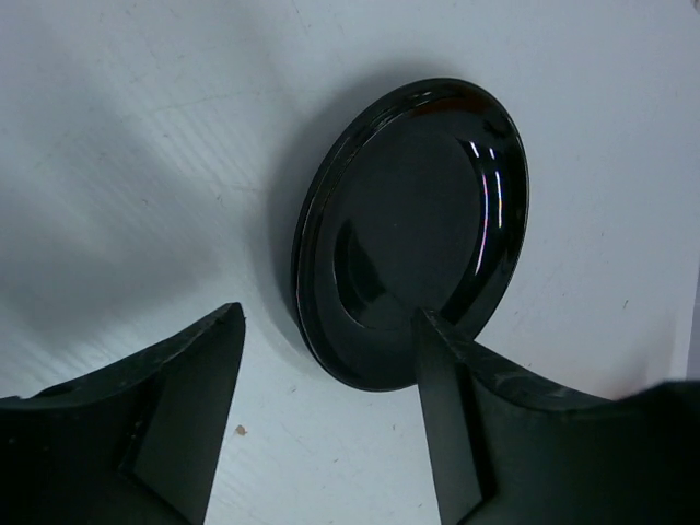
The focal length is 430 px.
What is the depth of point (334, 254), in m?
0.19
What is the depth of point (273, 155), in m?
0.16
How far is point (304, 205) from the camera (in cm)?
16.9
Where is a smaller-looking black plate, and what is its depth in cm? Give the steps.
Pixel: (411, 221)
Edge pixels: (358, 388), (460, 81)
Size in pixels = sqrt((460 - 358)^2 + (388 - 81)^2) = 324 px
Actual size: about 14.8 cm
Depth = focal length * actual size / size in pixels = 430 * 14.8 / 324 = 19.6 cm
